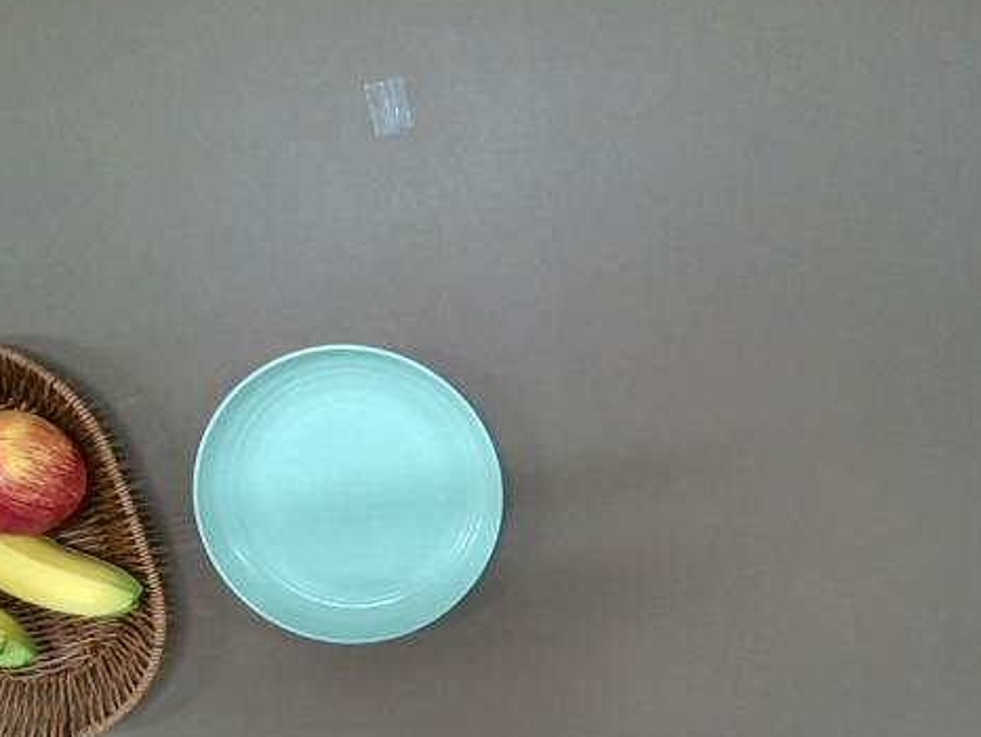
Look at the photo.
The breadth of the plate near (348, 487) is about 19.8 cm.
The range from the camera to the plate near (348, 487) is 54.4 cm.
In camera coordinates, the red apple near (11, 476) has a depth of 46.2 cm.
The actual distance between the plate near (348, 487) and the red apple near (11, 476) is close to 19.8 cm.
